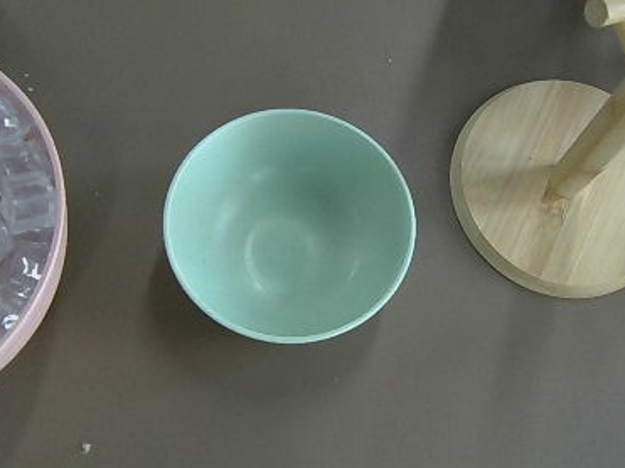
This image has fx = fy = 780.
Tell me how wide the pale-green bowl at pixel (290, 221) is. 133 millimetres
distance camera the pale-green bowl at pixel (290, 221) 467 millimetres
